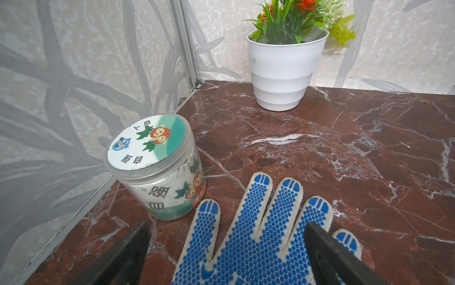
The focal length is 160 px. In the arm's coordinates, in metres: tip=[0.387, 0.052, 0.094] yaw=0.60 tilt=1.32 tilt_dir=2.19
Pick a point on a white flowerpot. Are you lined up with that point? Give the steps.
White flowerpot: pixel (283, 65)
Where the gripper would land if it went straight down: (234, 271)
Error right in the picture ≈ 0.092 m
Error up in the picture ≈ 0.216 m
Picture right, in the arm's axes = (cos(yaw), sin(yaw)) = (cos(0.60), sin(0.60)) = (0.825, 0.565)
Picture up, in the arm's axes = (-sin(yaw), cos(yaw)) = (-0.565, 0.825)
Move = error right × picture right + error up × picture up = 0.092 × (0.825, 0.565) + 0.216 × (-0.565, 0.825) = (-0.046, 0.230) m
New position = tip + move = (0.387, 0.052) + (-0.046, 0.230) = (0.341, 0.282) m
Length of the move = √((-0.046)² + 0.230²) = 0.235 m
Lined up (within 0.02 m)? 0.235 ≥ 0.02, so no
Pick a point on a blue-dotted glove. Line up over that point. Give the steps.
Blue-dotted glove: pixel (261, 254)
Where the gripper would land if it went straight down: (234, 271)
Error right in the picture ≈ 0.027 m
Error up in the picture ≈ 0.011 m
Picture right, in the arm's axes = (cos(yaw), sin(yaw)) = (cos(0.60), sin(0.60)) = (0.825, 0.565)
Picture up, in the arm's axes = (-sin(yaw), cos(yaw)) = (-0.565, 0.825)
Move = error right × picture right + error up × picture up = 0.027 × (0.825, 0.565) + 0.011 × (-0.565, 0.825) = (0.016, 0.024) m
New position = tip + move = (0.387, 0.052) + (0.016, 0.024) = (0.403, 0.076) m
Length of the move = √(0.016² + 0.024²) = 0.029 m
Lined up to begin with (within 0.02 m)? 0.029 ≥ 0.02, so no
